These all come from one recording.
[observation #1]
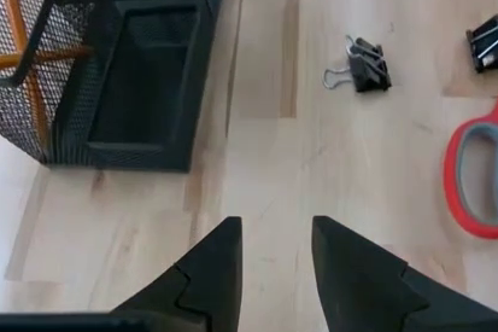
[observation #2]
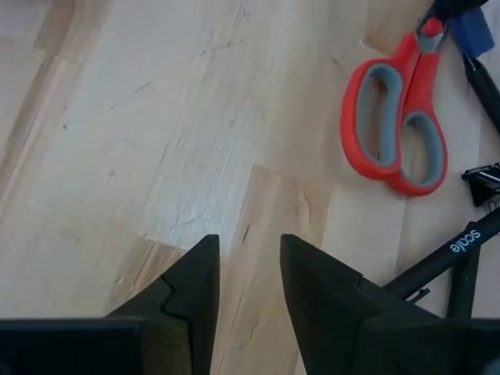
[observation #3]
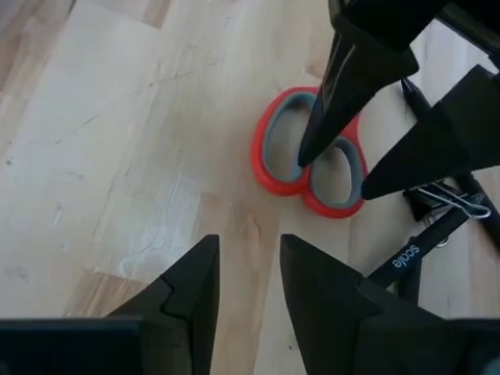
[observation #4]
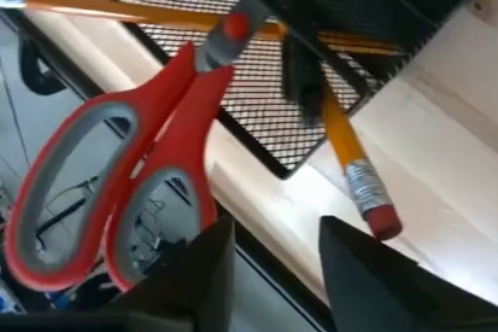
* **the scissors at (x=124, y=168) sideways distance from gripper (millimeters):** 50 to the left
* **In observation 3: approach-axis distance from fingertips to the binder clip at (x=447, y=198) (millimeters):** 88
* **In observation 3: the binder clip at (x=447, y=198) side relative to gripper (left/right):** right
